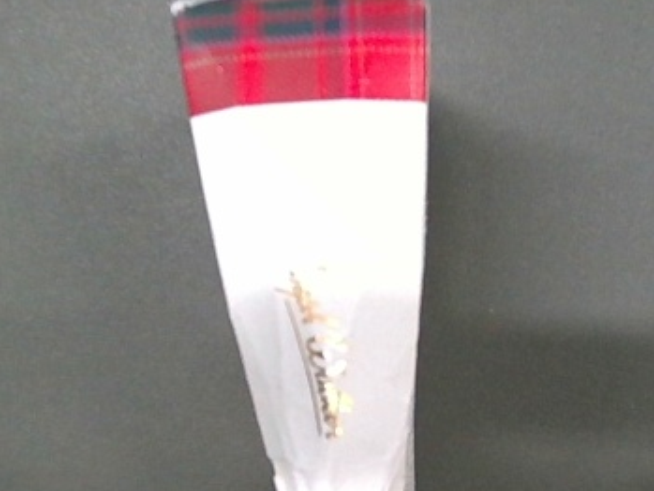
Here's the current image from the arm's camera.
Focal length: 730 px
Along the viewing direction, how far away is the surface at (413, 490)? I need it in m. Approximately 0.222 metres
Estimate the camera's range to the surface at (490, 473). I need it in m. Approximately 0.219 metres
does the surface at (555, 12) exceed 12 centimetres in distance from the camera Yes
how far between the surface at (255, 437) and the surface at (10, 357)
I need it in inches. Approximately 3.1 inches
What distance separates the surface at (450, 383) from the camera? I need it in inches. Approximately 8.6 inches
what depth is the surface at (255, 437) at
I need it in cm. Approximately 22.6 centimetres
